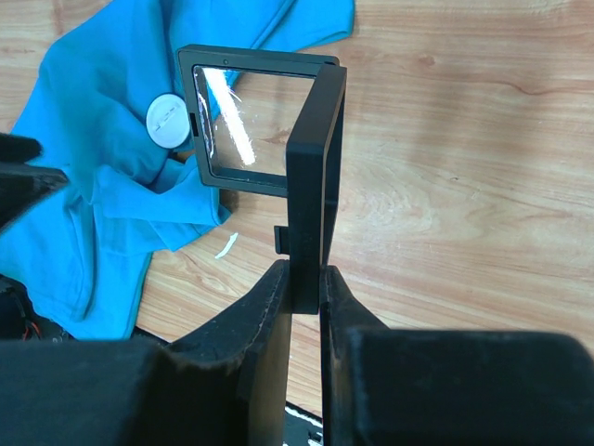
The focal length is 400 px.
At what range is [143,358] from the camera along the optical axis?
0.038 meters

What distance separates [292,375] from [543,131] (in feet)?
0.791

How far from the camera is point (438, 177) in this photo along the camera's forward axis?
235 mm

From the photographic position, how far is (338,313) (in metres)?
0.093

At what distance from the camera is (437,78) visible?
227mm

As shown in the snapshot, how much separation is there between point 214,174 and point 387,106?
11.6 centimetres

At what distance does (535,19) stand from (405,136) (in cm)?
8.9

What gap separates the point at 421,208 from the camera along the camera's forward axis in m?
0.242

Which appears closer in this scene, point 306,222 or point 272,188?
point 306,222

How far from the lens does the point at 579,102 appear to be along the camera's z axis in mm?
193

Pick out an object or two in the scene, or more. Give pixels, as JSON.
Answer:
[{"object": "black box", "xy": [252, 121]}]

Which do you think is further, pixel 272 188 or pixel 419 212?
pixel 419 212

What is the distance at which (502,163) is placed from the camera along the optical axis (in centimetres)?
21.6

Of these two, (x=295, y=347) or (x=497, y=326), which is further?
(x=295, y=347)

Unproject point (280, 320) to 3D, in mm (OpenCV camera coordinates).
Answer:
(-4, 27, 112)

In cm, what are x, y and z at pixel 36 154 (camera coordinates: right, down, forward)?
(-19.8, -5.2, 31.5)

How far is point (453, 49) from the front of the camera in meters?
0.220

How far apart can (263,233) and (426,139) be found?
13.9 cm
